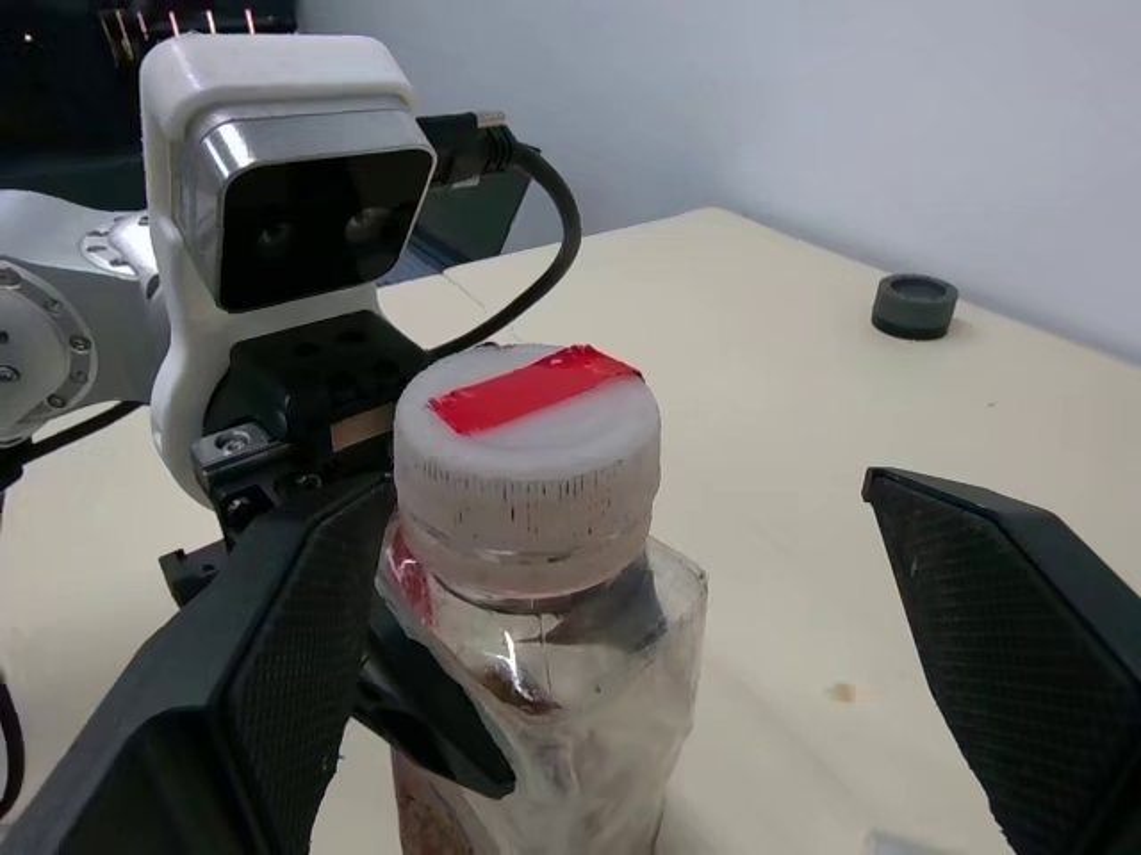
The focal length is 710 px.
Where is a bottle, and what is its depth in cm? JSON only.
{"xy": [525, 569], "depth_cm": 10.2}
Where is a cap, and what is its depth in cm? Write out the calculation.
Location: (532, 506)
Edges: (394, 472), (658, 472)
Size in pixels = 658 - 394 = 264 px
Physical size ≈ 3.9 cm
Distance from the camera = focal length * physical size / size in pixels = 710 * 3.9 / 264 = 10.5 cm
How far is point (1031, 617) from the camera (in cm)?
6.8
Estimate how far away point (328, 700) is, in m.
0.07
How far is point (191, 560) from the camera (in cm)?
17.3
